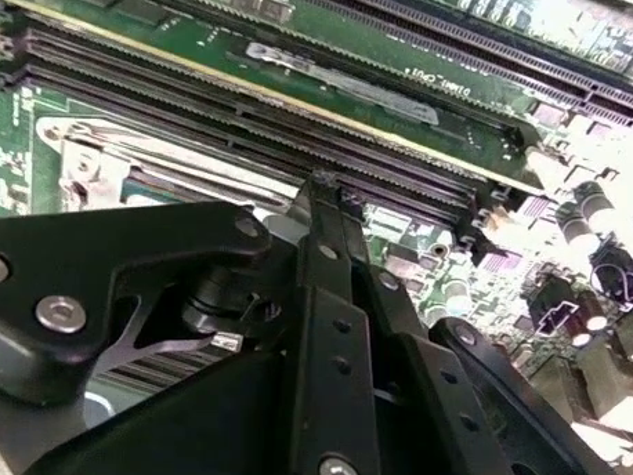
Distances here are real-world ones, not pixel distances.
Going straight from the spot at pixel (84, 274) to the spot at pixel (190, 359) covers 5.7 inches.
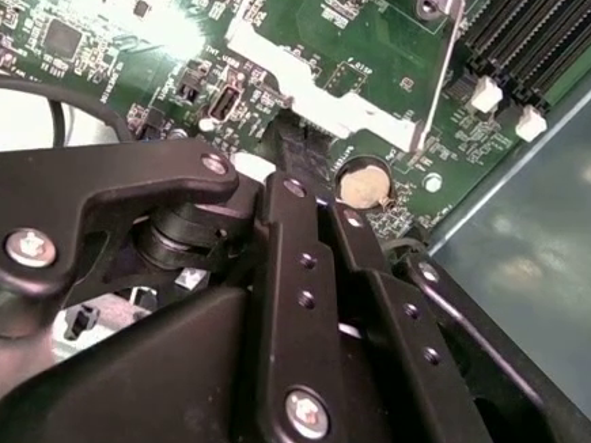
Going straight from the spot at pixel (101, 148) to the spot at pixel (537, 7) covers 5.9 inches.
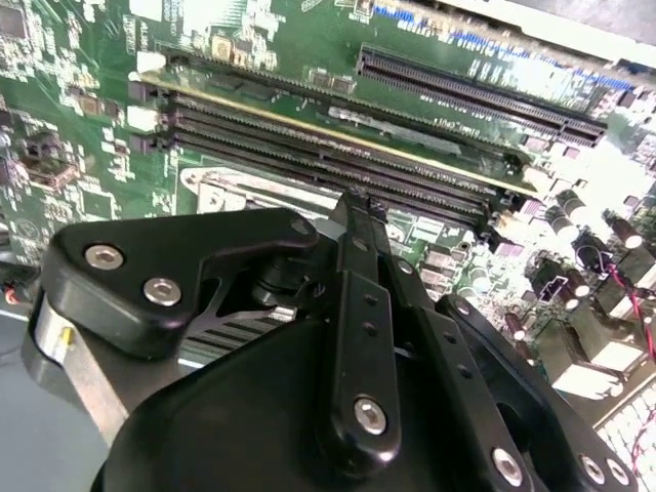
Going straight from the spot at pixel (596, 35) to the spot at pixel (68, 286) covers 4.1 inches.
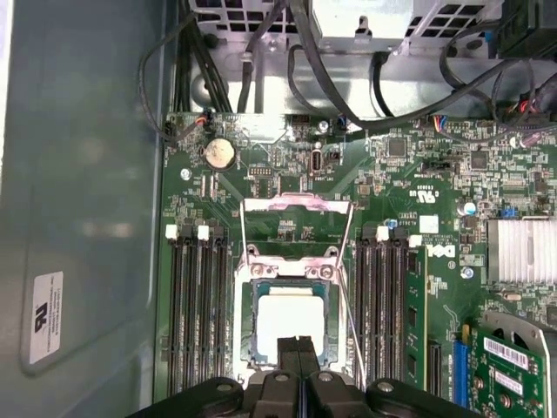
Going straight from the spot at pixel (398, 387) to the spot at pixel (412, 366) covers 4.9 inches.
